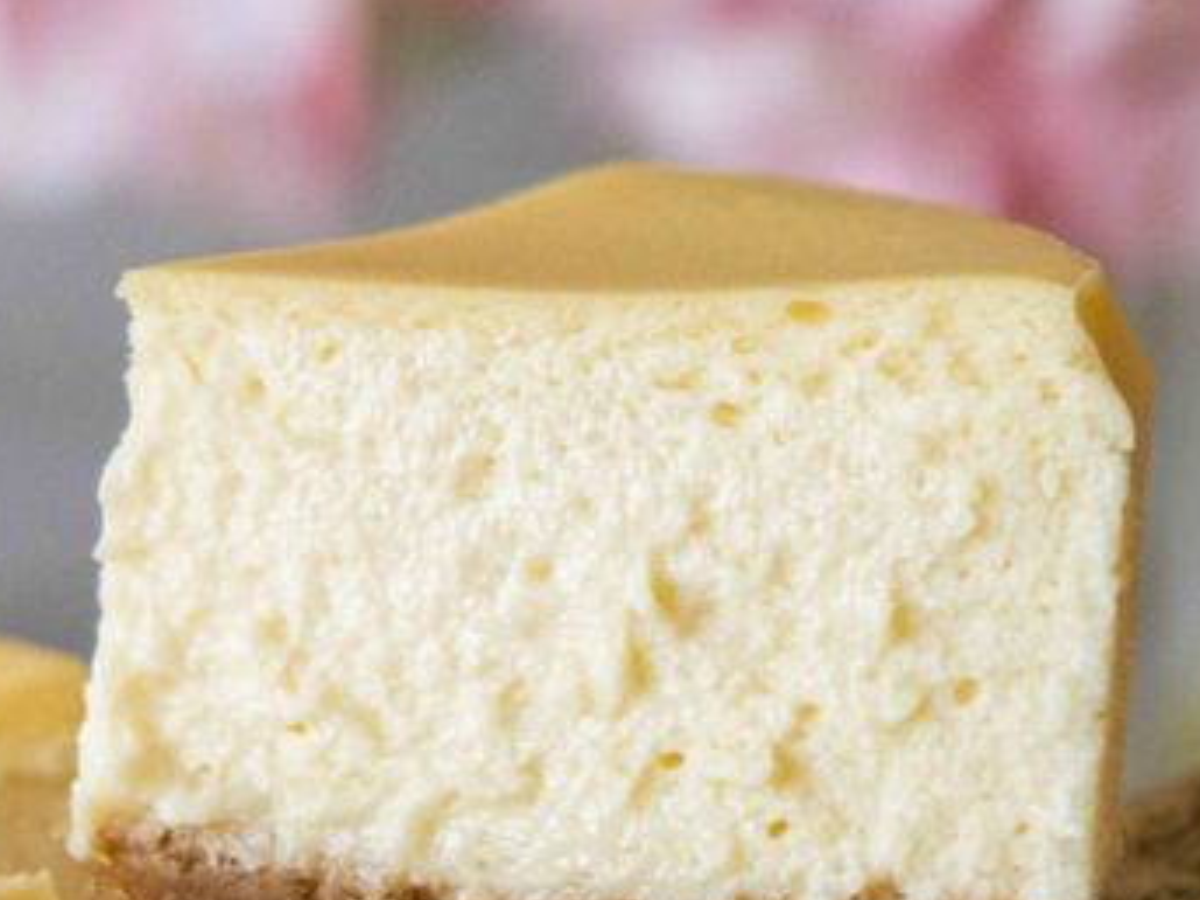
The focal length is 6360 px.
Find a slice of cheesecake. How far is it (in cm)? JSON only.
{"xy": [631, 625], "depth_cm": 47.8}
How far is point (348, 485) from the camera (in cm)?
48.1
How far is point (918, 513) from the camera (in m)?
0.473
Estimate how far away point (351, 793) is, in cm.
48.6
